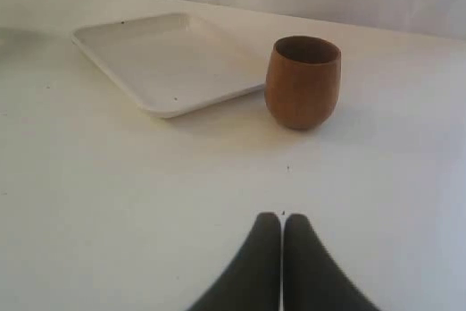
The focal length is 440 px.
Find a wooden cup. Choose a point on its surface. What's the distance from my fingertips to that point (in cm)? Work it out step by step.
Where the fingertips would meet: at (283, 264), depth ≈ 12.0 cm
Wooden cup: at (303, 75), depth ≈ 39.7 cm
Forward = object depth - fingertip depth = 39.7 - 12.0 = 27.7 cm
Right of the fingertips ≈ 2.1 cm
Down from the fingertips ≈ -9.3 cm
Total distance = √(forward² + right² + down²) = √(27.7² + 2.1² + (-9.3)²) = 29.3 cm
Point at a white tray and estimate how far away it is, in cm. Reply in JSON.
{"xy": [174, 62], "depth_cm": 54.1}
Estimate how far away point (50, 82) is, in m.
0.479
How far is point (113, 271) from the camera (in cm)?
29.1
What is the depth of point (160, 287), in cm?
28.4
